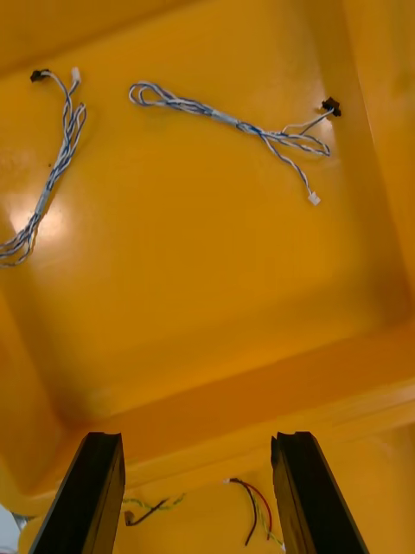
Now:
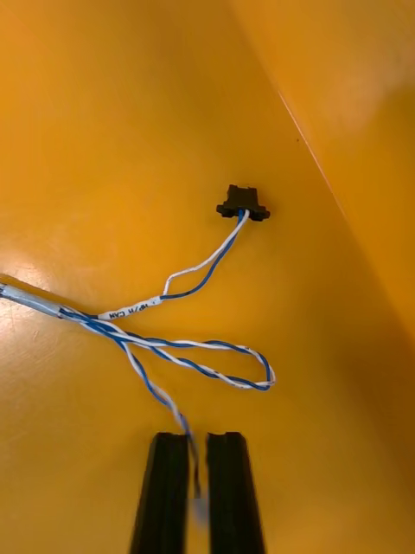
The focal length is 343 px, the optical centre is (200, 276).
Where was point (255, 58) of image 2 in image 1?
[351, 43]
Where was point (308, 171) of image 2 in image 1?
[360, 101]
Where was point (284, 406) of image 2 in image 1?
[324, 209]
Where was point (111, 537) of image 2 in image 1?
[231, 255]
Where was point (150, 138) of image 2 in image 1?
[296, 69]
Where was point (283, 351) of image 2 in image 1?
[330, 182]
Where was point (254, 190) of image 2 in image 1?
[338, 103]
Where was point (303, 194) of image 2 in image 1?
[356, 111]
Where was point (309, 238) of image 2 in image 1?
[354, 132]
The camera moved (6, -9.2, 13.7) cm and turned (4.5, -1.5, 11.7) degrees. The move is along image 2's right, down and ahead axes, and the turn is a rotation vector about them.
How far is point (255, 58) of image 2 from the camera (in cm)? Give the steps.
Match in image 1: (351, 43)
Lens distortion: small
With the camera's turn undone = (351, 43) rotated by (-4.5, 1.5, -11.7) degrees = (308, 53)
Disparity in x = 308 − 255 = 53 px
Pixels from centre = 308 − 200 = 108 px
Depth = (focal length × move right − pixels from centre × move ahead) ÷ disparity = (343 × 6 − 108 × 13.7) ÷ 53 = (2058 − 1479.6) ÷ 53 = 578.4 ÷ 53 = 10.9 cm
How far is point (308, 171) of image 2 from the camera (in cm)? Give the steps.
Match in image 1: (360, 101)
Lens distortion: small
With the camera's turn undone = (360, 101) rotated by (-4.5, 1.5, -11.7) degrees = (329, 103)
Disparity in y = 103 − 171 = -68 px
Pixels from centre = 103 − 276 = -173 px
Depth = (focal length × move down − pixels from centre × move ahead) ÷ disparity = (343 × (-9.2) − (-173) × 13.7) ÷ (-68) = (-3155.6 − (-2370.1)) ÷ (-68) = -785.5 ÷ (-68) = 11.6 cm
